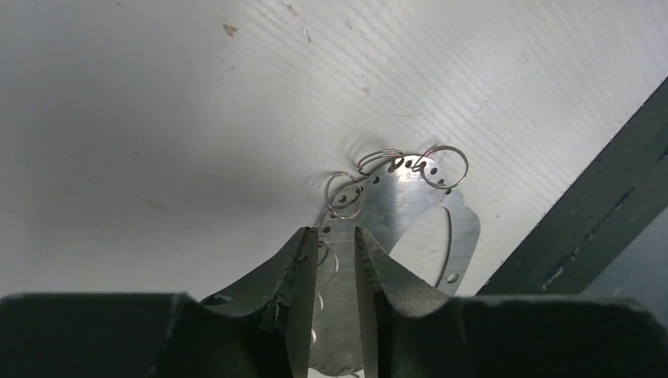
Prompt: Tell me by how much the spot at pixel 410,205 is farther from the camera than the spot at pixel 502,357. (Unit: mm)
Response: 163 millimeters

Prompt: Estimate depth: the spot at pixel 352,354. (Unit: mm)
Response: 245 millimeters

Prompt: In terms of depth, which comes first from the camera: the spot at pixel 242,76 or the spot at pixel 611,48?
Response: The spot at pixel 242,76

Prompt: Find the depth of the spot at pixel 79,84. (Unit: mm)
Response: 115 millimeters

